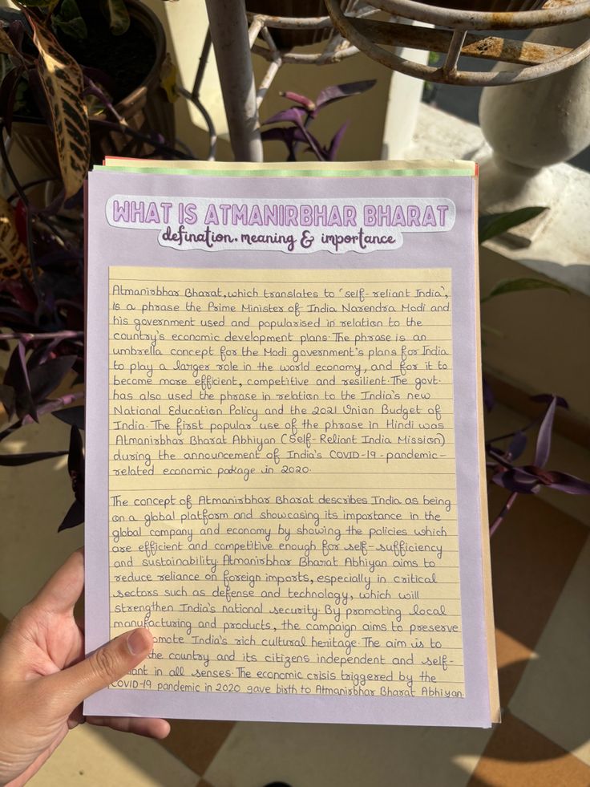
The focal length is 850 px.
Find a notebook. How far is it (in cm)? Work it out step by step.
Pixel: (288, 443)
Edges: (260, 166), (317, 720)
Apparent size = sqrt((317 - 260)^2 + (720 - 166)^2) = 557 px
Actual size ≈ 29.5 cm
Distance = focal length * actual size / apparent size = 850 * 29.5 / 557 = 45.0 cm
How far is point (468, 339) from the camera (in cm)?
45.0
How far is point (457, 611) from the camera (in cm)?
45.1
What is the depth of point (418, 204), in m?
0.442
